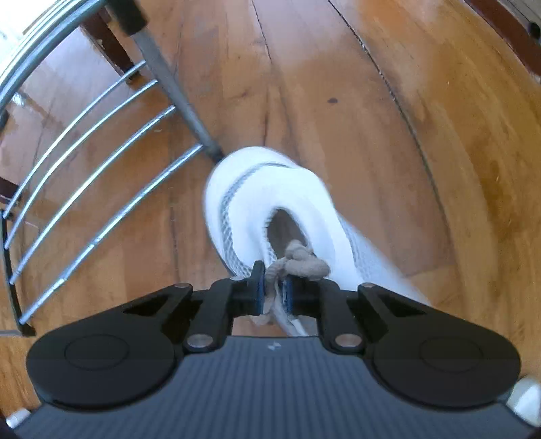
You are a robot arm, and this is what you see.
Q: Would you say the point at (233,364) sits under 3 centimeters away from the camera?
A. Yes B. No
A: B.
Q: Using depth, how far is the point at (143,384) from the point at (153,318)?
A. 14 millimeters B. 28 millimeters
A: B.
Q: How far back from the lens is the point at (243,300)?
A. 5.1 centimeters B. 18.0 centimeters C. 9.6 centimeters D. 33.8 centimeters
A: C.
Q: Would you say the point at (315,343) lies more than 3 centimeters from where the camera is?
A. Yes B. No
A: A.
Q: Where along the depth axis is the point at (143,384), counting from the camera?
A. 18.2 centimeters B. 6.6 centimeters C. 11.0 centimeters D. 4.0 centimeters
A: D.
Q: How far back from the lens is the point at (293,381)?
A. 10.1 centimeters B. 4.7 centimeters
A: B.
